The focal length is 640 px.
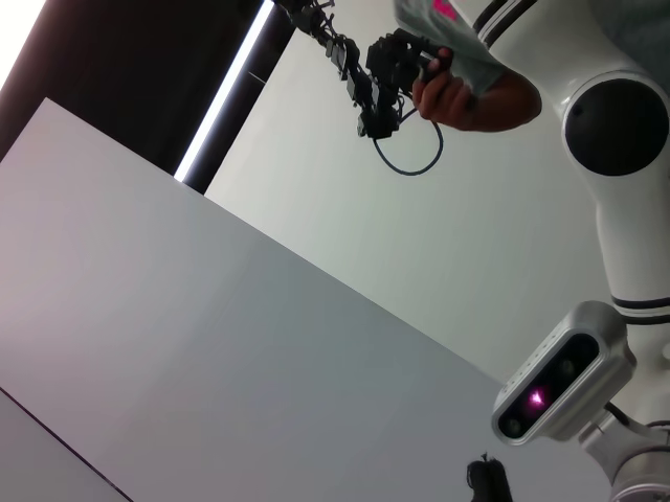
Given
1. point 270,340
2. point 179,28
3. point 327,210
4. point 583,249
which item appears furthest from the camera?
point 179,28

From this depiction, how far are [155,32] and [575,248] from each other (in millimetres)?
2593

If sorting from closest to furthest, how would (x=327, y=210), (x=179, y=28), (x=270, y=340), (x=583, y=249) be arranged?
(x=270, y=340) → (x=583, y=249) → (x=327, y=210) → (x=179, y=28)

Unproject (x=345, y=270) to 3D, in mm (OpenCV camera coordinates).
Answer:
(68, 62, 2393)

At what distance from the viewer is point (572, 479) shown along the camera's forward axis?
0.760m

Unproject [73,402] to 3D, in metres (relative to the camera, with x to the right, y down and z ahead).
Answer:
(-0.357, 0.209, 0.905)

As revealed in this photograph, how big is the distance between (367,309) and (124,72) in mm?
3128

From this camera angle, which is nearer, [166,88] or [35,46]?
[35,46]

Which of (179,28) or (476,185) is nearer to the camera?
(476,185)

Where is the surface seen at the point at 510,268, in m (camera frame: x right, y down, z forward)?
(0.609, 0.048, 2.136)

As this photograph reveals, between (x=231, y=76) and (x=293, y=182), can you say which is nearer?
(x=293, y=182)

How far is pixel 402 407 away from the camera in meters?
0.815

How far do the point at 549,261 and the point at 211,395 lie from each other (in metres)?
1.519

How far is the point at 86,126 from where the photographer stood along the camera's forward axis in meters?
1.026

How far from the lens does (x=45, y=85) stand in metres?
3.222

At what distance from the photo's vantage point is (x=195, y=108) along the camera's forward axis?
4.122 metres

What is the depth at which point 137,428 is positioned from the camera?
0.877 metres

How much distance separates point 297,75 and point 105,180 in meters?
2.147

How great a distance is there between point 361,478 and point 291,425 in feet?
0.367

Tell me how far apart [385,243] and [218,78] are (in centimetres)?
229.8

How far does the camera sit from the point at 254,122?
124.35 inches

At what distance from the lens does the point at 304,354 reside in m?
0.857

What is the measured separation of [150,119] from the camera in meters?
3.882
